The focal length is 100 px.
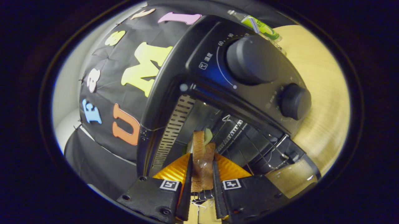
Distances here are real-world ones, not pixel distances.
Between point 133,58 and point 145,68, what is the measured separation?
0.494ft

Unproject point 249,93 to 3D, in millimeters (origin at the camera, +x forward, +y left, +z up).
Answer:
(76, -39, 20)

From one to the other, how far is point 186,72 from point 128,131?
74.6cm

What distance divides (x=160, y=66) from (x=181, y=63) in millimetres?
519

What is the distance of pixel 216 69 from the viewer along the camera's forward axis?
0.067 m

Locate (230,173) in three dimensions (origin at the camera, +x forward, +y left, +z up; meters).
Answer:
(0.080, -0.029, -0.069)

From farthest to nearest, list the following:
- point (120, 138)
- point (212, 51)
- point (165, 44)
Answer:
point (120, 138), point (165, 44), point (212, 51)

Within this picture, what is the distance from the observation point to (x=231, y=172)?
0.268ft

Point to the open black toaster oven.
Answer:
(218, 94)

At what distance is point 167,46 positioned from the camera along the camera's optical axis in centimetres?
41.8

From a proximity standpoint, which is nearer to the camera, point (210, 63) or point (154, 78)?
point (210, 63)

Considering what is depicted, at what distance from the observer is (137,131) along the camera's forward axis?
56.5 cm

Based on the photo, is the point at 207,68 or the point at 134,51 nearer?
the point at 207,68

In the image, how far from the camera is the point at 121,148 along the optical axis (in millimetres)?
588

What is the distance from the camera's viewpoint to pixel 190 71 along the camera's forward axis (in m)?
0.066

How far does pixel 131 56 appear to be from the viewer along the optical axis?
42.6 cm

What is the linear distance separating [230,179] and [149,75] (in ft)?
1.995

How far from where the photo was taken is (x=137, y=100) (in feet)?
1.693

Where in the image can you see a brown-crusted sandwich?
(202, 155)
